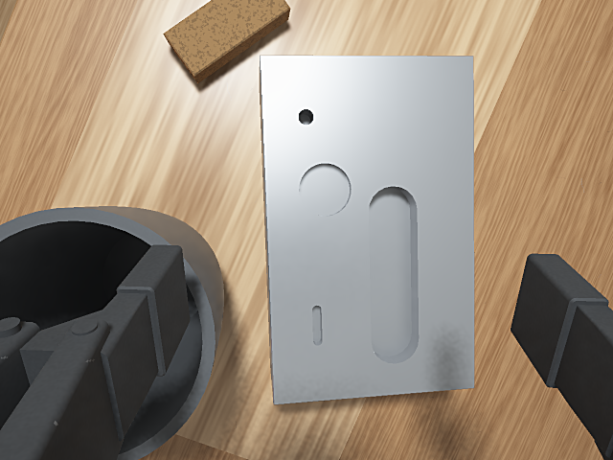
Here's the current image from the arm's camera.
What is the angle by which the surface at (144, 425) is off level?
approximately 90°
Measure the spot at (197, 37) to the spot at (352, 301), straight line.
approximately 16 centimeters
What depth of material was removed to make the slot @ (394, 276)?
approximately 1 centimeter
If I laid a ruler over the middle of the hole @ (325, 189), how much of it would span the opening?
approximately 3 centimeters
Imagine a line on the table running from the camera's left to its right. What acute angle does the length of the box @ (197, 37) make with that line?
approximately 36°
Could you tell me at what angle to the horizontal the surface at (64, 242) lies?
approximately 86°
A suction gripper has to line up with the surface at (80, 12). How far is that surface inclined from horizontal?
approximately 0°
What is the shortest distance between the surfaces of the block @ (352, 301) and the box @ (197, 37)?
approximately 2 centimeters
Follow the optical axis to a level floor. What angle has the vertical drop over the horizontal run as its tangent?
approximately 82°
